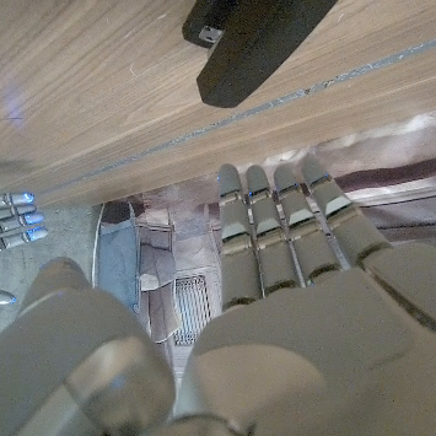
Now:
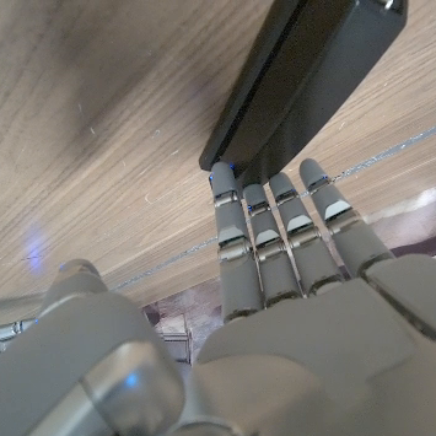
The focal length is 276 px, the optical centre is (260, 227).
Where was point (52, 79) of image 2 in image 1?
out of view
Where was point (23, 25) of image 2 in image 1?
out of view
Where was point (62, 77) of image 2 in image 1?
out of view
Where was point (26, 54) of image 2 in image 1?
out of view
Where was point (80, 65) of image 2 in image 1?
out of view
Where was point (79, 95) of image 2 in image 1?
out of view
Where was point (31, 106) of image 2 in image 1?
out of view
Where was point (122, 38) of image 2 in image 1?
out of view
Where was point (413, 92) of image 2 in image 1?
out of view
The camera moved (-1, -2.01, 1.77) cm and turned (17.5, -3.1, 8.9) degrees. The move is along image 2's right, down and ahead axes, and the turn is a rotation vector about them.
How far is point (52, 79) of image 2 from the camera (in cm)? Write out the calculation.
In image 1: out of view, so can't triangulate
Estimated depth ≈ 10.2 cm
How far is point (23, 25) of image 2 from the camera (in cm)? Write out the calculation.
In image 1: out of view, so can't triangulate
Estimated depth ≈ 8.6 cm
